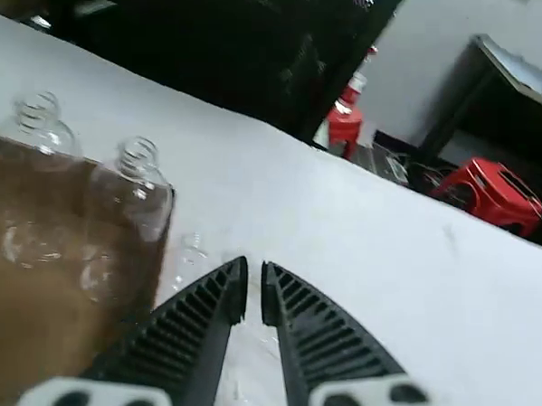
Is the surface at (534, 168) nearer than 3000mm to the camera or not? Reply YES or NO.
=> YES
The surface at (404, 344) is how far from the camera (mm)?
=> around 341mm
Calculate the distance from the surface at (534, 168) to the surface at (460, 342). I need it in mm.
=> around 2038mm
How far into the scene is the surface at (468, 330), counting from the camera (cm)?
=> around 38.8cm
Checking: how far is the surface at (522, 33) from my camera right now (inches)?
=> around 74.3in
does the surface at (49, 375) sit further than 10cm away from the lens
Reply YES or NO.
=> YES
